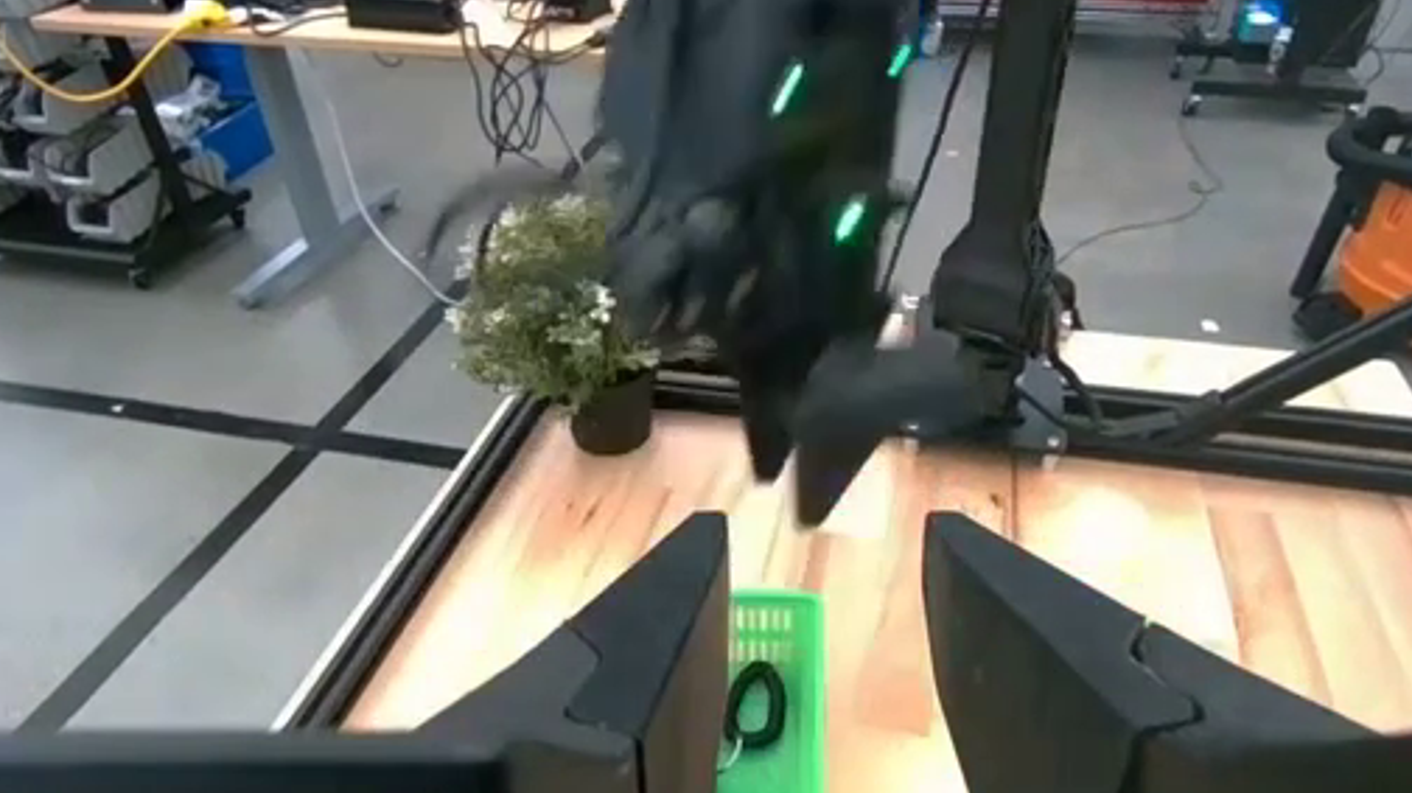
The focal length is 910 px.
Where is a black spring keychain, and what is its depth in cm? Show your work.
Position in the image: (749, 741)
Edge pixels: (753, 748), (758, 661)
Span in pixels = sqrt((758 - 753)^2 + (748 - 661)^2) = 87 px
Actual span ≈ 5.3 cm
Distance from the camera = focal length * actual span / span in pixels = 910 * 5.3 / 87 = 55.4 cm
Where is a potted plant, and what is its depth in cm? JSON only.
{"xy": [550, 348], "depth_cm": 62.5}
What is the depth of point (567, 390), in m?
0.64
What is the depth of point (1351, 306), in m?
2.39
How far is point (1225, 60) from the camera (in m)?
4.09
